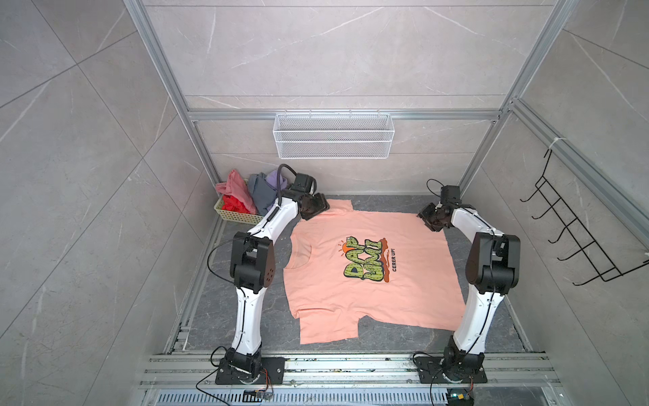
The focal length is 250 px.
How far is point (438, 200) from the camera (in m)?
1.214
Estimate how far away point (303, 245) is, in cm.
103.4
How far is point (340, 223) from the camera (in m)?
1.120
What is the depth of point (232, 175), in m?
1.101
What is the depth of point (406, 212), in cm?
116.3
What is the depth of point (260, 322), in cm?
84.3
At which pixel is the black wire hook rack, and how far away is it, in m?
(544, 192), 0.783 m
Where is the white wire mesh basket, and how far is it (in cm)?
(297, 139), 89.7 cm
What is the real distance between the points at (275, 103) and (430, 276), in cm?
88.2
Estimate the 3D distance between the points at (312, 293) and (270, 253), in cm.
39.4
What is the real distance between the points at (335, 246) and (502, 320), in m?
0.648
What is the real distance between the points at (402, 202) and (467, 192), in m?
0.337
